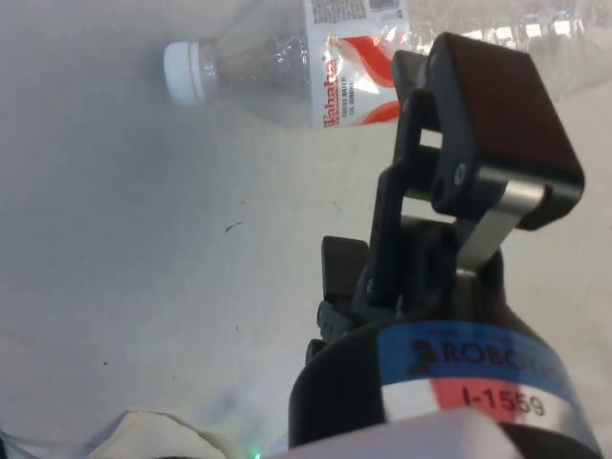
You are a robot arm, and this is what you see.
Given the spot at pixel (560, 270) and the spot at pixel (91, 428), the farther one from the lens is the spot at pixel (91, 428).
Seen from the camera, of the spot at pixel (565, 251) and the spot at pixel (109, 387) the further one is the spot at pixel (109, 387).
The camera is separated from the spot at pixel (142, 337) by 518 mm.
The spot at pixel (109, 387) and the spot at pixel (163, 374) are 58 mm apart.
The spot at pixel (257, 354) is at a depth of 548 mm.
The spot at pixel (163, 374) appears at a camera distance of 561 mm.
